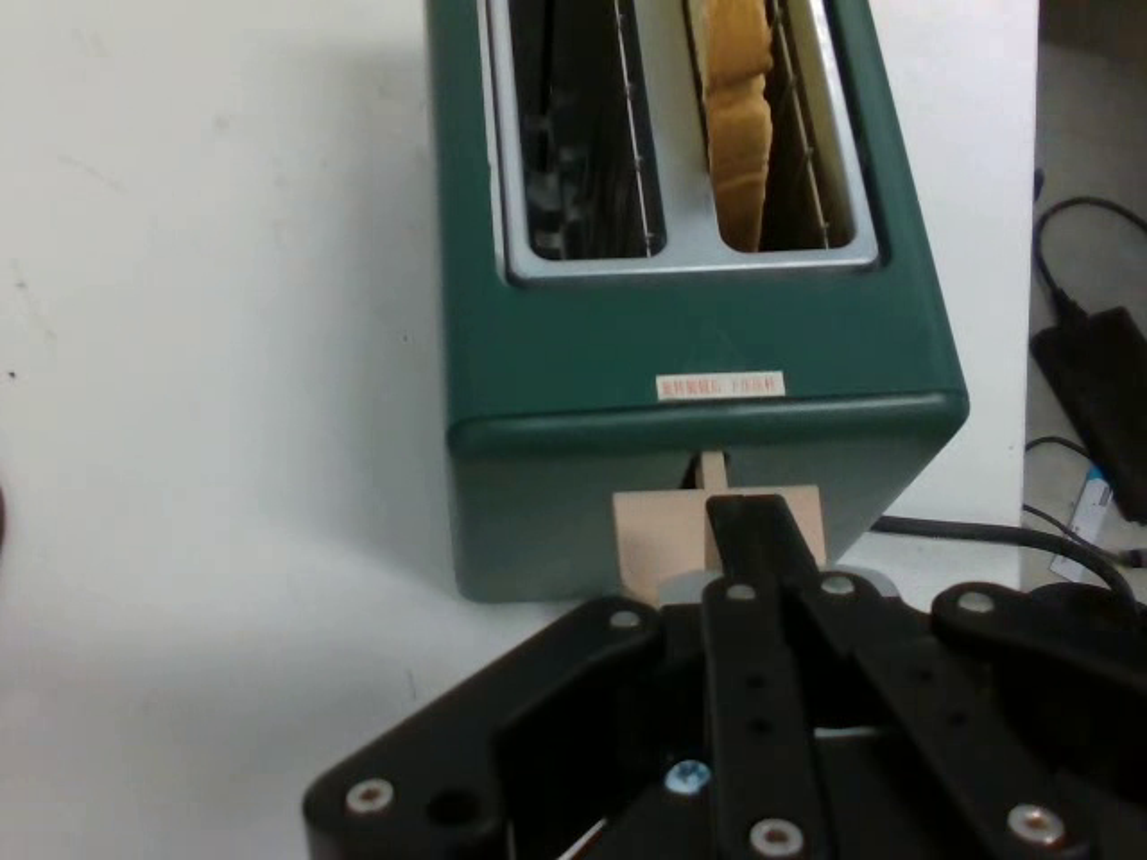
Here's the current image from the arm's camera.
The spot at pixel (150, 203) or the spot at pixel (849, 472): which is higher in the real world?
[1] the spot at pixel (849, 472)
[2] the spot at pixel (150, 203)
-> 1
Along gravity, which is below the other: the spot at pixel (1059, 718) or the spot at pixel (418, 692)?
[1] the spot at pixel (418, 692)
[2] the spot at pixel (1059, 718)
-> 1
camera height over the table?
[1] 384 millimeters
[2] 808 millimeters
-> 1
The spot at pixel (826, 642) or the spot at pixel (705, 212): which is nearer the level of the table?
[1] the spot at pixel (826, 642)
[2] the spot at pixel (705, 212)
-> 2
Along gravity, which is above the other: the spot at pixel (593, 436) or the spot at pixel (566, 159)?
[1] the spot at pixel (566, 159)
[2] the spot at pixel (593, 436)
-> 2
